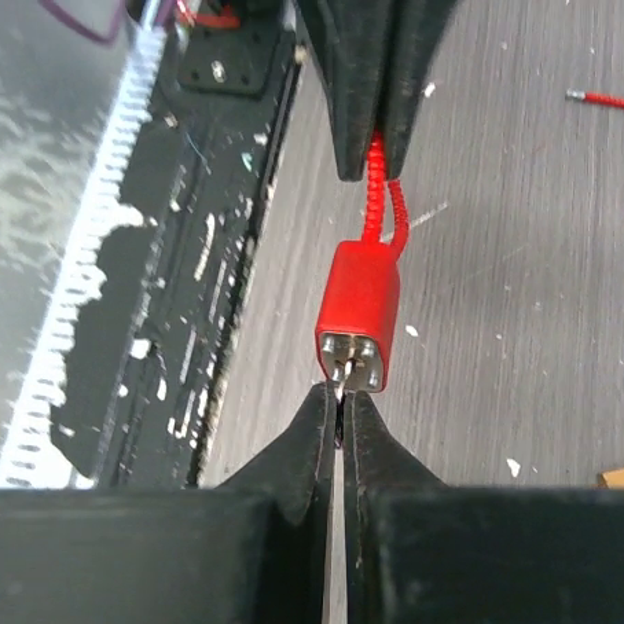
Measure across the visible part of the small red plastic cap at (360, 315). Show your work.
Real size ~ 2.0 cm
Opposite edges: (321, 310), (394, 321)
Size in pixels = sqrt((394 - 321)**2 + (321 - 310)**2) = 74 px
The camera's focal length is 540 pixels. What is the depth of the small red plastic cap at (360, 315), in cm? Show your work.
Distance = focal length * real size / size in pixels = 540 * 2.0 / 74 = 14.6 cm
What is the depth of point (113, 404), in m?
0.356
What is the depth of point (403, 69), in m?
0.150
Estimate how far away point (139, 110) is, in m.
0.414
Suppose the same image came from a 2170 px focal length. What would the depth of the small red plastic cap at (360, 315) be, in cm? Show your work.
Distance = focal length * real size / size in pixels = 2170 * 2.0 / 74 = 58.6 cm
